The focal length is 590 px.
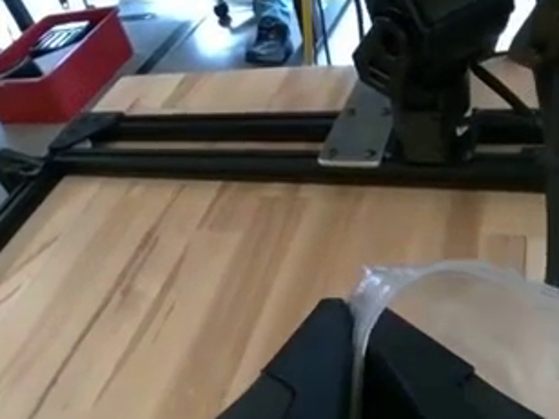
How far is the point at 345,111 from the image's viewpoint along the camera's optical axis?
50.6cm

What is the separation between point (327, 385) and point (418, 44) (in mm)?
323

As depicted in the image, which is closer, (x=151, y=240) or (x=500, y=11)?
(x=500, y=11)

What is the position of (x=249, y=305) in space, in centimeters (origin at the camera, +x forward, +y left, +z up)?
(40.6, 2.1, -6.7)

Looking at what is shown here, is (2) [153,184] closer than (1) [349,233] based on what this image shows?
No

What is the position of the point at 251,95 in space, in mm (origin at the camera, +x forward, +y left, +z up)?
(610, 29, 118)

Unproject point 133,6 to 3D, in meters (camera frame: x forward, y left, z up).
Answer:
(3.094, 0.764, 1.062)

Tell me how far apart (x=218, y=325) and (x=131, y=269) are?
0.105 m

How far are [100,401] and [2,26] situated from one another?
11.177 feet

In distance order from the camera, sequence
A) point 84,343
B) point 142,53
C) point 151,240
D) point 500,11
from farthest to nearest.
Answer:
point 142,53 → point 151,240 → point 84,343 → point 500,11

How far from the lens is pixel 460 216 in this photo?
1.372 feet

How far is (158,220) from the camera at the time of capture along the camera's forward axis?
50.1 cm

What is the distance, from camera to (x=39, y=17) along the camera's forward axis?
285.8cm

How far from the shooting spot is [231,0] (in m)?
2.716

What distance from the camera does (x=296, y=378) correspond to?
2.80 inches

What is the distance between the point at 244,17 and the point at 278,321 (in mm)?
2446

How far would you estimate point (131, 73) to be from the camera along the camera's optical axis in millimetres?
2476

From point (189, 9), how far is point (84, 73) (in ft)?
2.430

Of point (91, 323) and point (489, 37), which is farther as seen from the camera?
point (91, 323)

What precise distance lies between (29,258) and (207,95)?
25.1 cm

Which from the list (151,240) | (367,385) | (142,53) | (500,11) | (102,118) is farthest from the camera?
(142,53)

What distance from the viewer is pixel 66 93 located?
7.396 ft

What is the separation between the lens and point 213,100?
62.5cm
